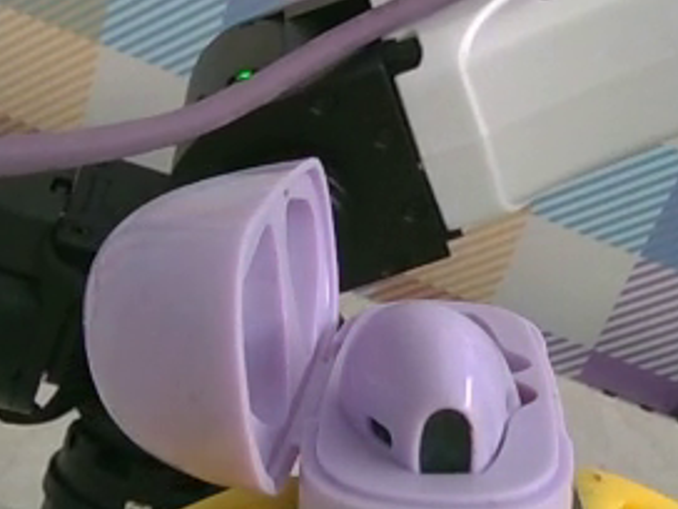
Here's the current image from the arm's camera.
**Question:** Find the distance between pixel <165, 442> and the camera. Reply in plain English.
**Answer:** The range from the camera to pixel <165, 442> is 7.7 cm.

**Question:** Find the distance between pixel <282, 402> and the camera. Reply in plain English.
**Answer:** The range from the camera to pixel <282, 402> is 8.2 cm.

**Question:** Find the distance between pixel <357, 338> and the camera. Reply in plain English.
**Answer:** The range from the camera to pixel <357, 338> is 7.4 cm.

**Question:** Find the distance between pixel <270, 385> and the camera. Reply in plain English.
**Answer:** The range from the camera to pixel <270, 385> is 8.1 cm.

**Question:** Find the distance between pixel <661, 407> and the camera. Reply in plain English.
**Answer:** The range from the camera to pixel <661, 407> is 77.2 cm.

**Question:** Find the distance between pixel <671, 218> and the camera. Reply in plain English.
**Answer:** The range from the camera to pixel <671, 218> is 70.3 cm.

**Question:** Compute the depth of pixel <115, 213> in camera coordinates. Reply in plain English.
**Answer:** The distance from the camera to pixel <115, 213> comes out to 27.5 cm.

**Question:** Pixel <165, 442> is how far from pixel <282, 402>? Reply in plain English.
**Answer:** Going straight from pixel <282, 402> to pixel <165, 442> covers 1.0 cm.

